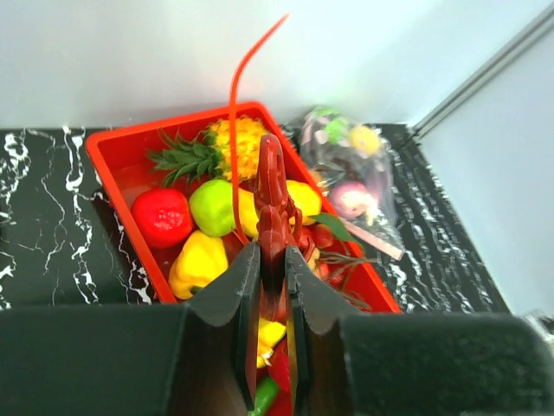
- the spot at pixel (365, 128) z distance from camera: 0.68 meters
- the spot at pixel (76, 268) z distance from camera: 0.43 meters
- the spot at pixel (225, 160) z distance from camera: 0.50 meters
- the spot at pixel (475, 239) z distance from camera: 0.79 meters
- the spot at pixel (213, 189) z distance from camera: 0.44 meters
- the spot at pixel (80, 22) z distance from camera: 0.37 meters
